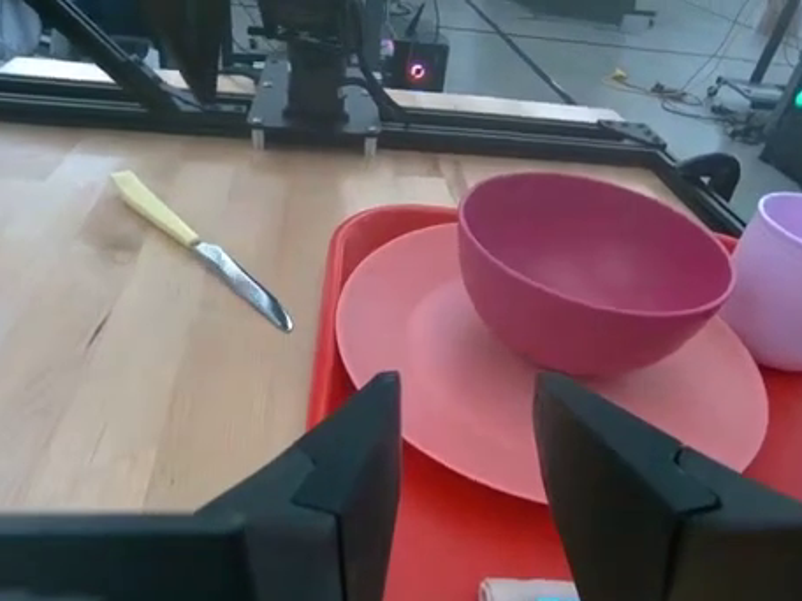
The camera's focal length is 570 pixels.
The horizontal offset in the image from the tool tip to the cream handle seen at x=143, y=201 is 213 millimetres to the left.
The forward offset of the cream handle seen at x=143, y=201 from the gripper's fingertips along the gripper's pointing direction is 324 millimetres.
